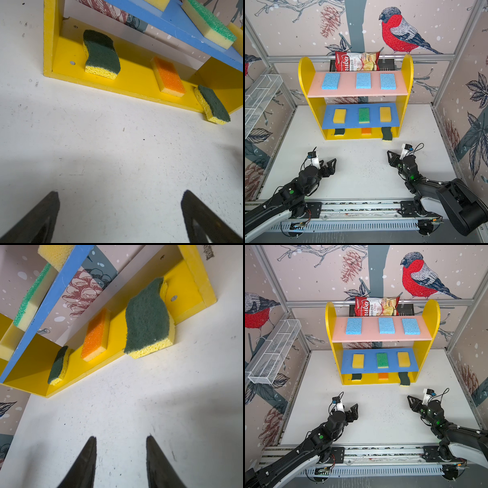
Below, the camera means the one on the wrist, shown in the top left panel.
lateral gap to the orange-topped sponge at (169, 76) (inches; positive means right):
5.3
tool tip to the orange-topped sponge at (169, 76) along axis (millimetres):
303
